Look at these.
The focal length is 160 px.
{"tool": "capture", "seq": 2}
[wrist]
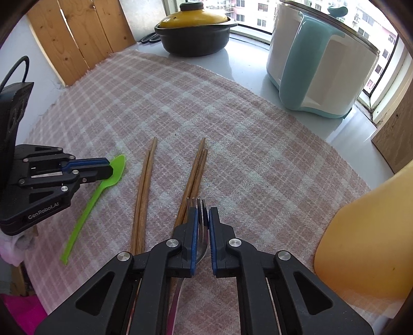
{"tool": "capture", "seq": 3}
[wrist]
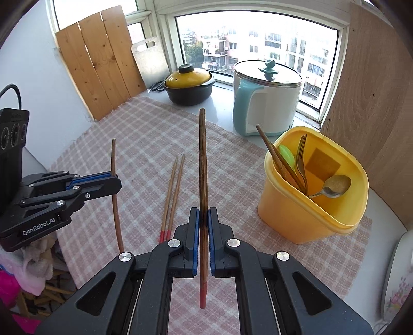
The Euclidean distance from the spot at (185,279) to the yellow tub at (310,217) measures 20.7 cm.
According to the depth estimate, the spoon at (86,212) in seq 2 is 15.0 cm from the camera.
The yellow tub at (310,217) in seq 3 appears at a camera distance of 13.6 cm.
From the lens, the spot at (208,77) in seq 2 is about 22.4 cm away.
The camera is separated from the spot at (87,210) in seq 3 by 30.3 cm.
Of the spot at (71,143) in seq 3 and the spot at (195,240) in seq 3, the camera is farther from the spot at (71,143) in seq 3.
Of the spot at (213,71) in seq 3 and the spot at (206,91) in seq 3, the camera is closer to the spot at (206,91) in seq 3.
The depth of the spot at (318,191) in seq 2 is 14.1 cm.
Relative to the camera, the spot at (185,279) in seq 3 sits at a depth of 21.4 cm.
